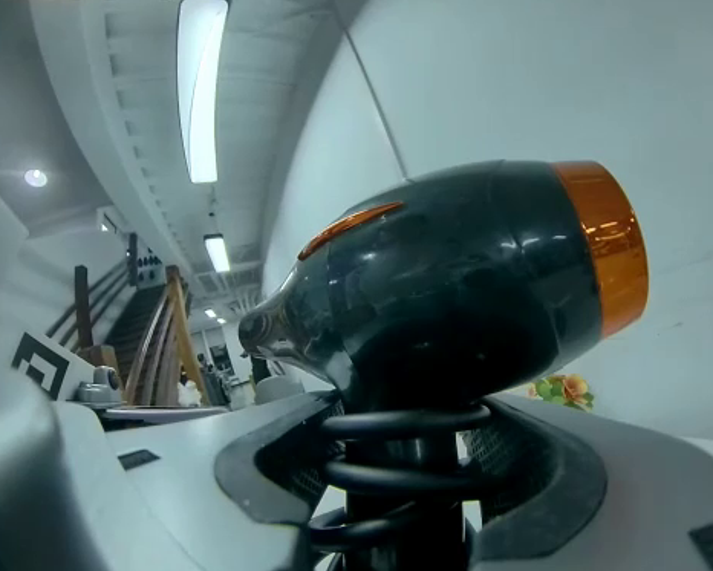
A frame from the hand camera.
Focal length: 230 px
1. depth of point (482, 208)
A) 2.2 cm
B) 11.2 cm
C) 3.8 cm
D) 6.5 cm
D)
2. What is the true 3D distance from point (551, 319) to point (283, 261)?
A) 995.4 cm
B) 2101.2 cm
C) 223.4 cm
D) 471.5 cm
C)
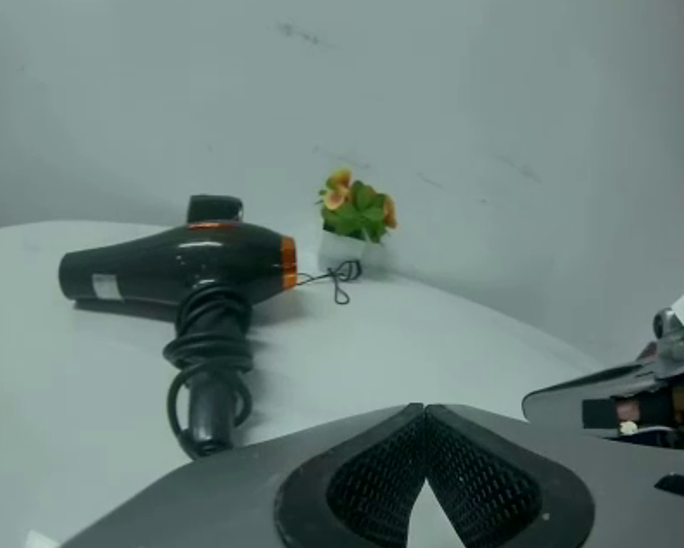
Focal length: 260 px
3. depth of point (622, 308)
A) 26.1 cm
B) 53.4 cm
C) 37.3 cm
B)
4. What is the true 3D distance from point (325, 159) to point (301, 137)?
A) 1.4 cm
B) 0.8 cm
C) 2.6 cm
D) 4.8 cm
D)
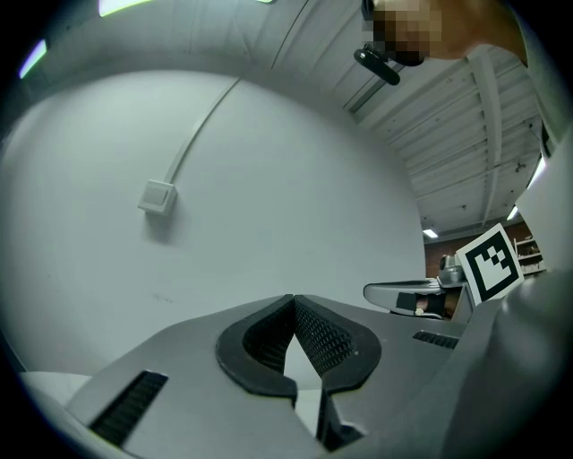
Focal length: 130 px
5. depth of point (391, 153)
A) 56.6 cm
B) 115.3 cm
B)
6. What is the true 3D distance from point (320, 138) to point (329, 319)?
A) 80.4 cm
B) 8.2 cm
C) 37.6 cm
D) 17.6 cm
A)
